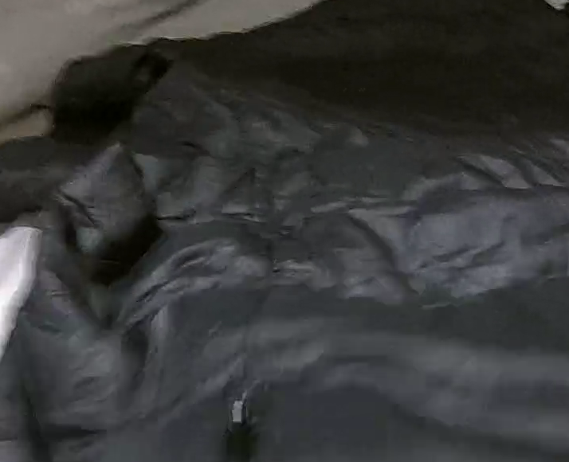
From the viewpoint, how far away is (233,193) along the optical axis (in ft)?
0.679

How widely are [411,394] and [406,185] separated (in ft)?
0.346

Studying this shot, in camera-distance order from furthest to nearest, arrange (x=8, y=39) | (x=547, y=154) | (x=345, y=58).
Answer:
(x=8, y=39)
(x=345, y=58)
(x=547, y=154)

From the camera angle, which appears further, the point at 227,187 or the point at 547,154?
the point at 547,154

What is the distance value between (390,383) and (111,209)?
136mm

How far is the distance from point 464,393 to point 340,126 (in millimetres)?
149

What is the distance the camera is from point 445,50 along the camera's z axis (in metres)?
0.430

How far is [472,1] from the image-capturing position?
0.442 metres

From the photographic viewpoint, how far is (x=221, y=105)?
0.796ft

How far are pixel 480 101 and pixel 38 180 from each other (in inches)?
12.15

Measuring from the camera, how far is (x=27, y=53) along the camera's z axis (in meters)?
0.500

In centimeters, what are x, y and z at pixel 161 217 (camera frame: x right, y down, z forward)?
(-5.0, -0.6, 20.0)

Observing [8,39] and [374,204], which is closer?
[374,204]

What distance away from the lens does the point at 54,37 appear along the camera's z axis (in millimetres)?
502

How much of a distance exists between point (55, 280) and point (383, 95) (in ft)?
0.947

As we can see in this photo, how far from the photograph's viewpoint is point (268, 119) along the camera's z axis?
0.236 metres

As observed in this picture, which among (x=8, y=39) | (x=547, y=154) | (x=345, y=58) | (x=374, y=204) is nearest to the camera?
(x=374, y=204)

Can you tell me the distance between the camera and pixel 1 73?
0.500 metres

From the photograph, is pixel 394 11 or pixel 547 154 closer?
pixel 547 154

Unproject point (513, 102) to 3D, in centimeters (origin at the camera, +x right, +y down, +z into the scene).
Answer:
(17.9, -10.6, 34.1)

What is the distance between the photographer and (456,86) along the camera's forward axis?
384 mm

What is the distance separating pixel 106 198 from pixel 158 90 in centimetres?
8.1

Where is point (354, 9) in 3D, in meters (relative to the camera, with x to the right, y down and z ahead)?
(0.075, -0.208, 0.424)
